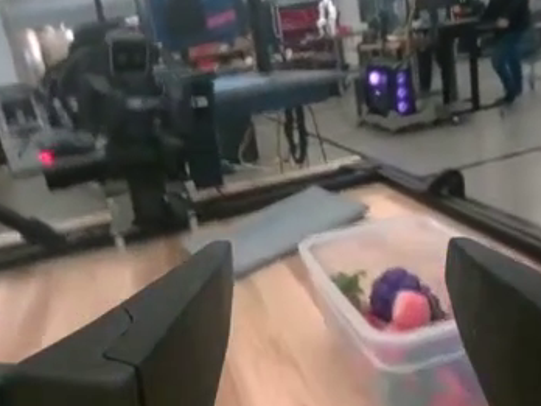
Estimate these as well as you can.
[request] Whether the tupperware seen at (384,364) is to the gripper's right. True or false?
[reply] True
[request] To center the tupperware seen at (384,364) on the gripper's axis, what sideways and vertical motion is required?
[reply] Right: 1.8 in, down: 6.4 in
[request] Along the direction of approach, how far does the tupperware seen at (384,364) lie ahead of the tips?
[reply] Approx. 5.9 in
